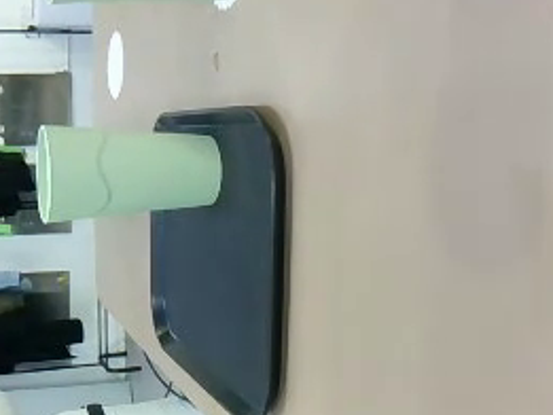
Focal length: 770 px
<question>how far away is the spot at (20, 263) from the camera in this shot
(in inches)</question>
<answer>About 169.3 in</answer>
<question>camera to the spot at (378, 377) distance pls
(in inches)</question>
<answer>About 18.2 in</answer>
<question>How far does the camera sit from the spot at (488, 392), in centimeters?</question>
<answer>About 36.8 cm</answer>
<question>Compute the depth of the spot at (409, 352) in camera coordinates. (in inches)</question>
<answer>About 16.9 in</answer>
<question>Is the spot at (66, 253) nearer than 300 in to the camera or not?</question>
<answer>Yes</answer>
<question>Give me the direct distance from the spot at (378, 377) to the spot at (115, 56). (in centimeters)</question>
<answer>About 75.9 cm</answer>
